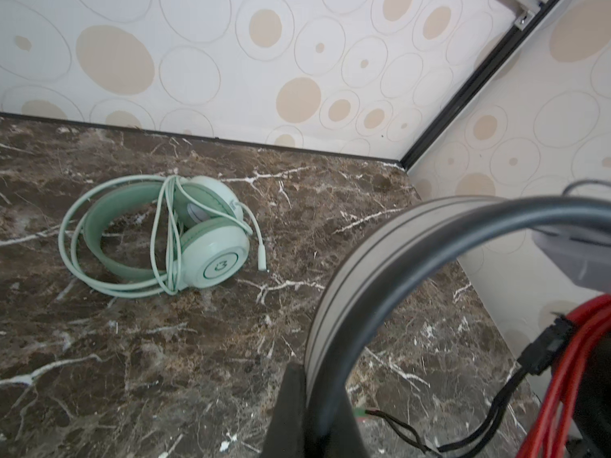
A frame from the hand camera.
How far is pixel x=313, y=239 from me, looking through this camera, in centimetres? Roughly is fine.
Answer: About 54 cm
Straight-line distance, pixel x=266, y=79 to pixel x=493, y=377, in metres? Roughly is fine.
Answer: About 0.71 m
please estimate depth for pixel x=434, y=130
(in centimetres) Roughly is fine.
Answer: About 78 cm
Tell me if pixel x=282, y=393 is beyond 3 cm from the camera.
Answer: Yes
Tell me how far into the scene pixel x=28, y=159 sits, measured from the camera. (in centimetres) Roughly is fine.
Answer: About 40 cm
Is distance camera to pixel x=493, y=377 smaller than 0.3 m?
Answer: No
